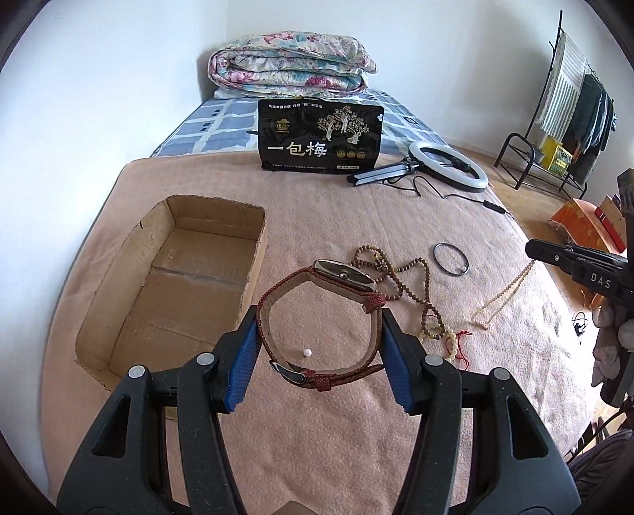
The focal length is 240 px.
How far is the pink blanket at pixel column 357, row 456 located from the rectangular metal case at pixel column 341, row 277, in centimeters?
Approx. 20.4 centimeters
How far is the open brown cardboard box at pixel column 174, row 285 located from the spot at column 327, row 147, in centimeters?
Approx. 35.7 centimeters
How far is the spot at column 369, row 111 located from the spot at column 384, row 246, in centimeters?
Approx. 25.3 centimeters
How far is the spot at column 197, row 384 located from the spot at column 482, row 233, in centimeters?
Approx. 52.5 centimeters
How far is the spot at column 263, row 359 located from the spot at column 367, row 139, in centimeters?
Approx. 41.3 centimeters
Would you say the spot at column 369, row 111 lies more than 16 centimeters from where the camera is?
Yes
